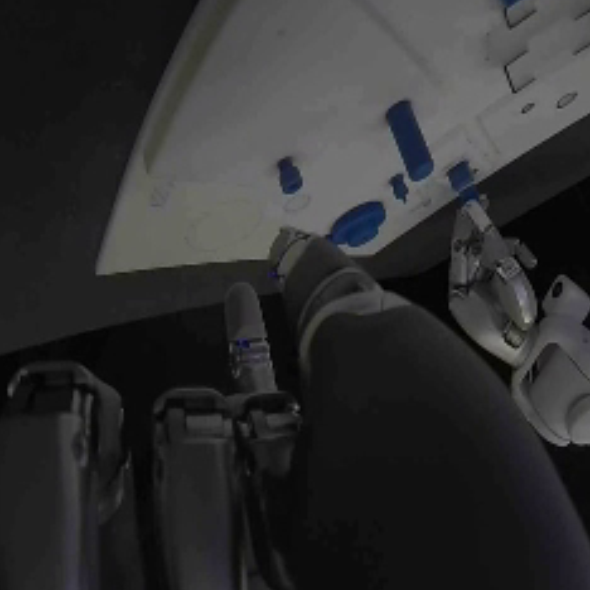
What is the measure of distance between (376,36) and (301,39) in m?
0.039

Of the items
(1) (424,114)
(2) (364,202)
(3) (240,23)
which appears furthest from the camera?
(2) (364,202)

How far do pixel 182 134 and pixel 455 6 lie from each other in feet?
0.483

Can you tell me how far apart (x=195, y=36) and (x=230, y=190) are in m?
0.110

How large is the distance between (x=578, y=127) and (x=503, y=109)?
202 mm

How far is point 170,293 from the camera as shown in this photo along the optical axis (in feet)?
1.144

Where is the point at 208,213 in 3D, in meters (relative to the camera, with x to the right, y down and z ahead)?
(-0.064, -0.049, 0.246)

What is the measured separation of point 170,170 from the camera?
0.165 metres

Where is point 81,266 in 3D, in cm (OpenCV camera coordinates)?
(-16.1, -2.2, 23.2)

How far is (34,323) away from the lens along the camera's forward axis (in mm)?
258

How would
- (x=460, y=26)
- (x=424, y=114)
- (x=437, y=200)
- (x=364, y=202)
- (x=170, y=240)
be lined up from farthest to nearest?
(x=437, y=200) → (x=364, y=202) → (x=170, y=240) → (x=424, y=114) → (x=460, y=26)

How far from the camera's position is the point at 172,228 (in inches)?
9.53

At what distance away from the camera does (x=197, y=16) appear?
12.1 centimetres

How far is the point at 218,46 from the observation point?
12.0 centimetres

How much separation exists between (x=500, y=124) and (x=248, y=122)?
23.6 centimetres

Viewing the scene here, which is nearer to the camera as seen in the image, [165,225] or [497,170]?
[165,225]

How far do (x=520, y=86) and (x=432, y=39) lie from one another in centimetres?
7.9

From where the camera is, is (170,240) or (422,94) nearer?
(422,94)

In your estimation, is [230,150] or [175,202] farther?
[175,202]

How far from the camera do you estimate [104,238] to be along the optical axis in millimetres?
217

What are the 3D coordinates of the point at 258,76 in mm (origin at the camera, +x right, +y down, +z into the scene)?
(-17, -77, 140)

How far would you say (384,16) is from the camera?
0.474 ft

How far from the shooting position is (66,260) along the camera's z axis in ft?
0.715
